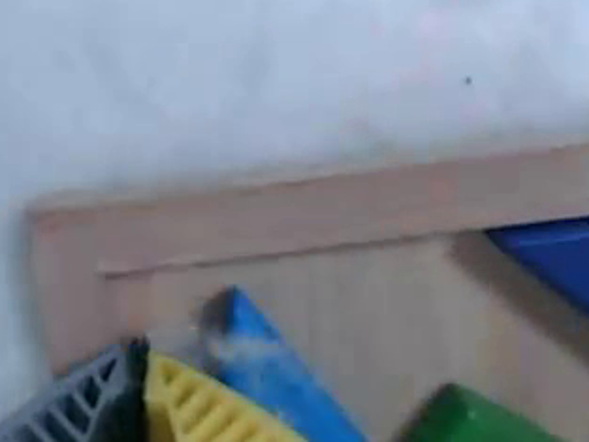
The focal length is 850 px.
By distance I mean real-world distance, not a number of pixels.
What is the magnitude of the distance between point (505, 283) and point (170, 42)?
0.188ft

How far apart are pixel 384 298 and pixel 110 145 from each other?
0.045 m

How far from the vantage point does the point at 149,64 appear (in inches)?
4.42

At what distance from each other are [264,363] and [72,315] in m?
0.028

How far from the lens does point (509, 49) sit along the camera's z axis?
0.118 metres

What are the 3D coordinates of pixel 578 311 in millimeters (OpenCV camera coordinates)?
(40, 13, 127)

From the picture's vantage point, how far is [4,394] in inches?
4.94

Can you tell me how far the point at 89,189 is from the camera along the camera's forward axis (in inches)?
4.59

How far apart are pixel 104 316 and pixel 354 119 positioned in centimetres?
4.4

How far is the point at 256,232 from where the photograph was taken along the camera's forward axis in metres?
0.112

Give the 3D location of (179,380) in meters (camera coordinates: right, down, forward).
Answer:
(-0.015, 0.022, 0.114)

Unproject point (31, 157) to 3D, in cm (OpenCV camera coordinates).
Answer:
(-3.6, -0.9, 11.4)

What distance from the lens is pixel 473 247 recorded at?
121mm

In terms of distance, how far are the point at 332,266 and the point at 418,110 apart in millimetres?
24

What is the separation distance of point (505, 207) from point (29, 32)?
0.066m

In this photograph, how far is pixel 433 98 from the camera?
0.118 meters

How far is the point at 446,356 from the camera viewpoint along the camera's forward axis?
5.05 inches

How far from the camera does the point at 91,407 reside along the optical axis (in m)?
0.110
